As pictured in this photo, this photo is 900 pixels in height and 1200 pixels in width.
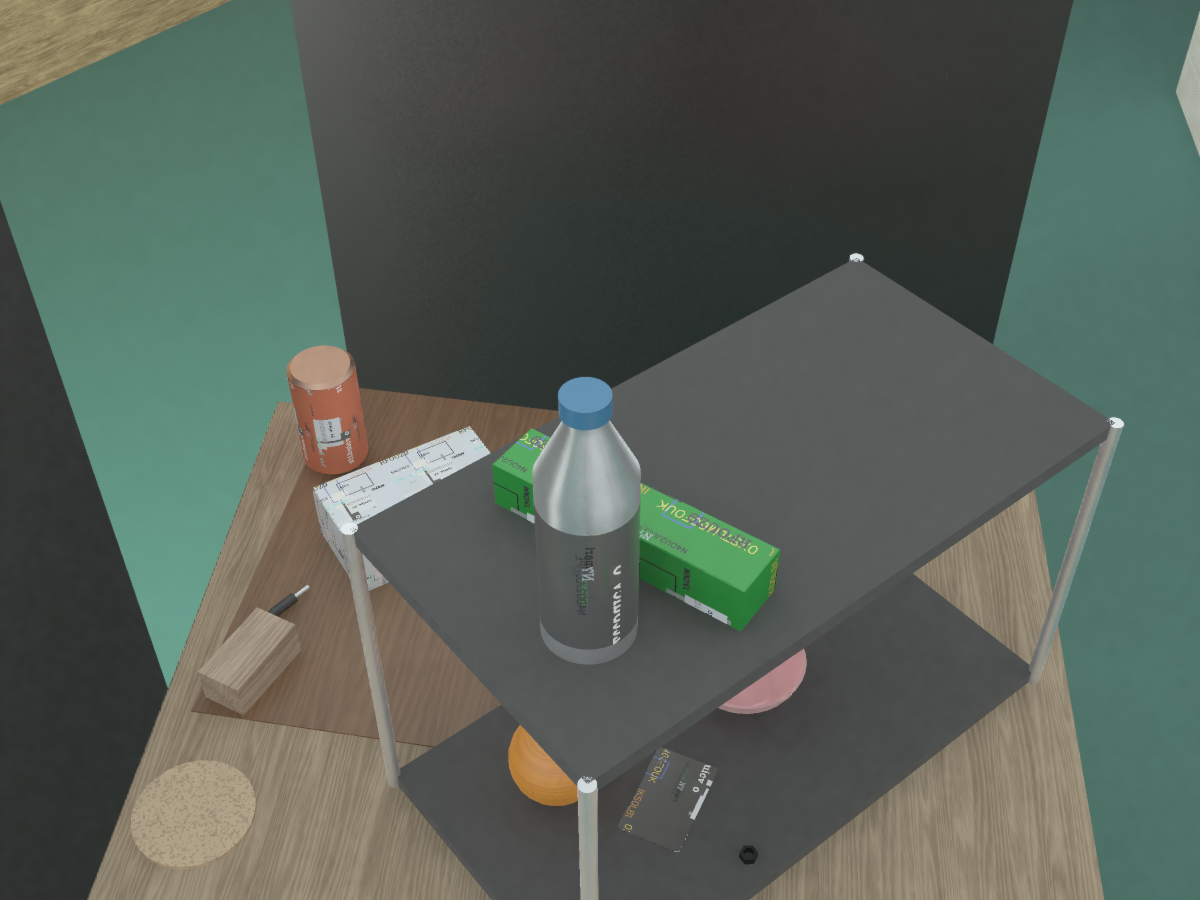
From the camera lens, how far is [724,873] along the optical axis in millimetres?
1139

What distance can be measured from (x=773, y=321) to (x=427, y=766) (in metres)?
0.465

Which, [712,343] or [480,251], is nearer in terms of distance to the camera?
[712,343]

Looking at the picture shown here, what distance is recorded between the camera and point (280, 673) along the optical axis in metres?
1.296

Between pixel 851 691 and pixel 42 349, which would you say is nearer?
pixel 851 691

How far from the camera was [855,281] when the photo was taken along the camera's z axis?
1.204 meters

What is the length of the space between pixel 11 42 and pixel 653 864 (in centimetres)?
293.8

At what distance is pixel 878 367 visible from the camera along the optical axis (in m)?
1.125

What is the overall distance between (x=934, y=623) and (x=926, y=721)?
110 millimetres

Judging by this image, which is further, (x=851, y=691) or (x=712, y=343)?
(x=851, y=691)

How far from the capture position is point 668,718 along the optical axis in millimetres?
888

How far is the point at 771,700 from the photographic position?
1.247 metres

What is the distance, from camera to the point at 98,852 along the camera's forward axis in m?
1.768

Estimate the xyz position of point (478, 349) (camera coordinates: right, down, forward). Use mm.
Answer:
(-156, -129, 1865)

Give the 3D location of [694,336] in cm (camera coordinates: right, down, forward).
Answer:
(11.8, -14.2, 181.7)

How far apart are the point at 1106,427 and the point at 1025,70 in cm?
59.8

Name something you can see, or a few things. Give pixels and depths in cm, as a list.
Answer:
- block [250,661]: 126.2 cm
- card [668,799]: 118.6 cm

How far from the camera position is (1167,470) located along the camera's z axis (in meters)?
2.528
